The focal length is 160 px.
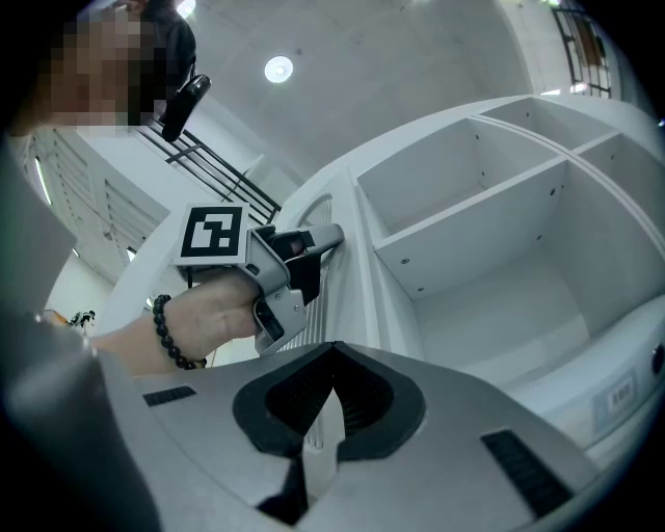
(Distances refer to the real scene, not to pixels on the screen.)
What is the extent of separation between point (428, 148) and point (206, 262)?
22.20 inches

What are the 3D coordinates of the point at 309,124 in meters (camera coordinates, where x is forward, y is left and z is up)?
(3.065, 0.589, 3.522)

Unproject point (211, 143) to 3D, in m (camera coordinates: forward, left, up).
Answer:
(1.969, 2.191, 2.222)

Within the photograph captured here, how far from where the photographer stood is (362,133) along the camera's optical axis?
330.7 cm

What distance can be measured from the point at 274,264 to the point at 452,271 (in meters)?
0.342

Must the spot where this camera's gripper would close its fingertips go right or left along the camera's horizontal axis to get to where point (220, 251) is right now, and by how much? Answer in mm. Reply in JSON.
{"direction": "left", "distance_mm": 87}

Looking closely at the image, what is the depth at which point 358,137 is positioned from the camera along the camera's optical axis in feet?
11.119

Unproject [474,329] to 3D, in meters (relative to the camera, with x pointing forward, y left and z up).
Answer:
(0.265, -0.313, -0.140)

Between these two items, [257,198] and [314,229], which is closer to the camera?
[314,229]

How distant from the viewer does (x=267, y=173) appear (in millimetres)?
3081

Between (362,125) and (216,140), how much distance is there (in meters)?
3.335

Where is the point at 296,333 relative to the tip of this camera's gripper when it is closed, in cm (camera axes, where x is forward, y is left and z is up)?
(4.3, 3.0, -1.3)

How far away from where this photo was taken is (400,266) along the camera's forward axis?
0.907 ft

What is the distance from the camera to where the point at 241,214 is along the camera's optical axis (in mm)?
131

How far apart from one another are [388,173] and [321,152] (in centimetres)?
434.3

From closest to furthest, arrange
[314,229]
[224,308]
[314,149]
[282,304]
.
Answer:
[224,308]
[282,304]
[314,229]
[314,149]

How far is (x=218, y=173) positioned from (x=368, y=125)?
144.36 inches

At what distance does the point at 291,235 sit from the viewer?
0.538 ft

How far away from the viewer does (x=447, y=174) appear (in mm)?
397

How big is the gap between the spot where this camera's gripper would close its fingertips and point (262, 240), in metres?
0.098

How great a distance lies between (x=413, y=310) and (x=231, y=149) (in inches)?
148.51

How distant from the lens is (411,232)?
0.718 feet

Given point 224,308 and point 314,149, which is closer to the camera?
point 224,308

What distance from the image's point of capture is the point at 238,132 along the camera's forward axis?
2.309 meters

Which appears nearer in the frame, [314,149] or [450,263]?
[450,263]

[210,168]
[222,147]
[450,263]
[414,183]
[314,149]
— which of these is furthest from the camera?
[314,149]

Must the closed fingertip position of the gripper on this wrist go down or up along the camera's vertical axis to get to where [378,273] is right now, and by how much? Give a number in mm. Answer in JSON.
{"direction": "up", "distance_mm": 43}
